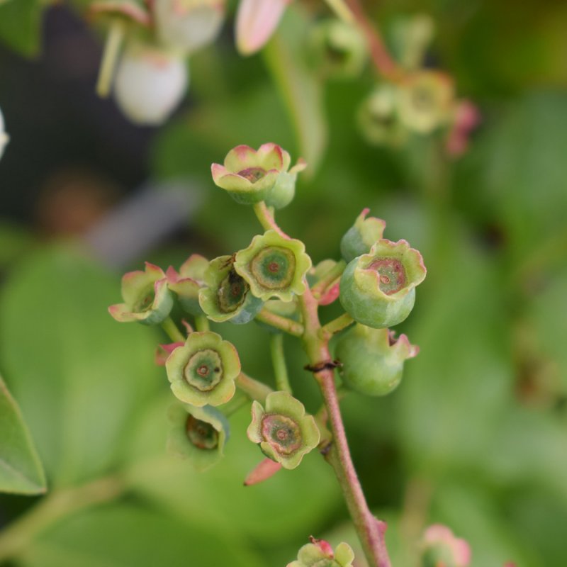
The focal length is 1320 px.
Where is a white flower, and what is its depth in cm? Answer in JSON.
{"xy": [149, 83], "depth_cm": 14.7}
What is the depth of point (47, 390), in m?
0.17
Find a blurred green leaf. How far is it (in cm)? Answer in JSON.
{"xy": [456, 362], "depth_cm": 18.9}
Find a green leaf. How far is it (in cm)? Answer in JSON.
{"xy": [227, 484], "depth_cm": 17.0}
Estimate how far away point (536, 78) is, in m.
0.20
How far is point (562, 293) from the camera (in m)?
0.20
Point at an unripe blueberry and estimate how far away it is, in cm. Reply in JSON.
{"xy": [257, 174], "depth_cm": 10.9}
